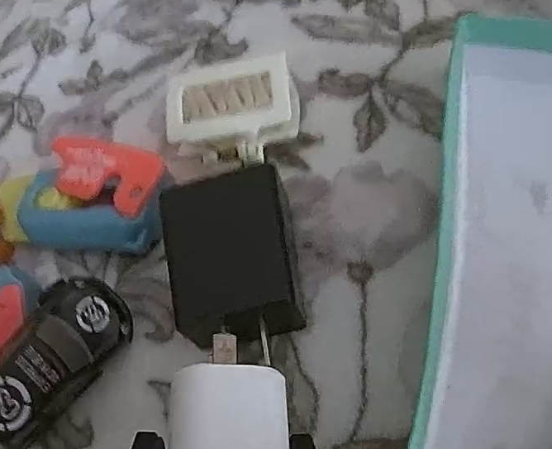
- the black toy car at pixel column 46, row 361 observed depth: 14.8 cm
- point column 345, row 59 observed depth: 23.0 cm
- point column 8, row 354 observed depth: 14.8 cm
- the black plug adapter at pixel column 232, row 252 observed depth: 15.6 cm
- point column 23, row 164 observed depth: 25.3 cm
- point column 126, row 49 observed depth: 28.2 cm
